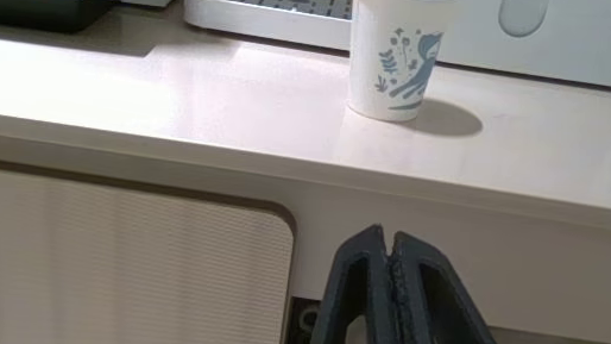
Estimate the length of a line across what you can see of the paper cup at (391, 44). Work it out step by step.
Actual size ≈ 6.0 cm
Endpoints: (349, 44), (440, 46)
Size in pixels = sqrt((440 - 349)^2 + (46 - 44)^2) = 91 px
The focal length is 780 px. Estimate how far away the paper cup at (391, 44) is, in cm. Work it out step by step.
Depth = focal length * actual size / size in pixels = 780 * 6.0 / 91 = 51.4 cm
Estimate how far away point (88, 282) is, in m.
0.523
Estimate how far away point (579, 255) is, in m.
0.501
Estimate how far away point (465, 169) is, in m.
0.497
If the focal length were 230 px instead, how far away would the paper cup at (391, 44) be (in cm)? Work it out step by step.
Depth = focal length * actual size / size in pixels = 230 * 6.0 / 91 = 15.2 cm
